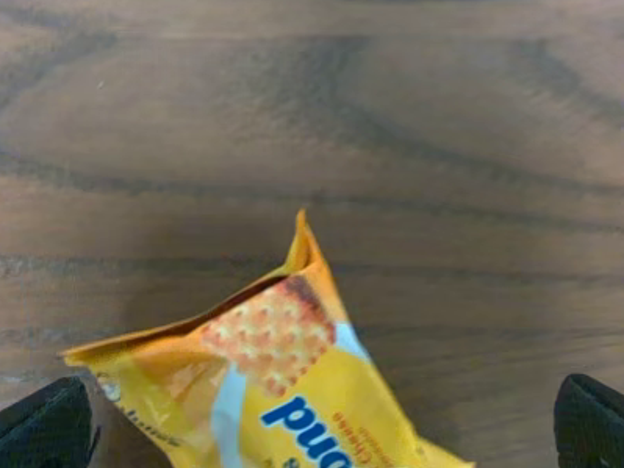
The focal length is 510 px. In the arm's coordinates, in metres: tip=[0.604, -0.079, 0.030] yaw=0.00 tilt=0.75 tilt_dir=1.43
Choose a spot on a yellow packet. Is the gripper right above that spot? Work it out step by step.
Yellow packet: at (249, 387)
Going straight down, the gripper lands at: (311, 416)
Gap right in the picture ≈ -0.013 m
Gap up in the picture ≈ 0.006 m
Picture right, in the arm's axes = (cos(yaw), sin(yaw)) = (cos(0.00), sin(0.00)) = (1.000, 0.000)
Picture up, in the arm's axes = (-sin(yaw), cos(yaw)) = (0.000, 1.000)
Move = gap right × picture right + gap up × picture up = -0.013 × (1.000, 0.000) + 0.006 × (0.000, 1.000) = (-0.013, 0.006) m
New position = tip + move = (0.604, -0.079) + (-0.013, 0.006) = (0.591, -0.073) m
Distance to move = √((-0.013)² + 0.006²) = 0.014 m
Lined up (within 0.02 m)? 0.014 < 0.02, so yes
